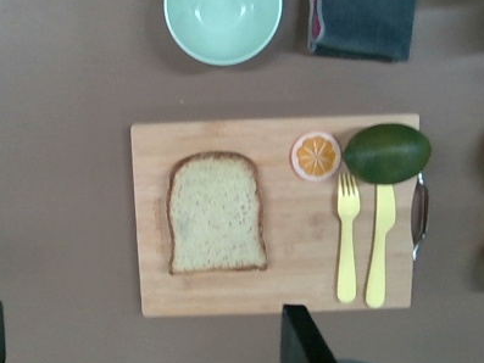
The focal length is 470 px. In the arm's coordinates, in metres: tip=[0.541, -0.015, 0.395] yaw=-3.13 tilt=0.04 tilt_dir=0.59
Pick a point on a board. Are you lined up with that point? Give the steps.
Board: pixel (151, 277)
Going straight down, the gripper lands at: (176, 150)
Gap right in the image ≈ -0.033 m
Gap up in the image ≈ -0.158 m
Image right, in the arm's axes = (cos(yaw), sin(yaw)) = (cos(-3.13), sin(-3.13)) = (-1.000, -0.012)
Image up, in the arm's axes = (-sin(yaw), cos(yaw)) = (0.012, -1.000)
Move = gap right × image right + gap up × image up = -0.033 × (-1.000, -0.012) + (-0.158) × (0.012, -1.000) = (0.031, 0.158) m
New position = tip + move = (0.541, -0.015) + (0.031, 0.158) = (0.572, 0.143) m
Distance to move = √(0.031² + 0.158²) = 0.161 m
Lined up (within 0.02 m)? 0.161 ≥ 0.02, so no
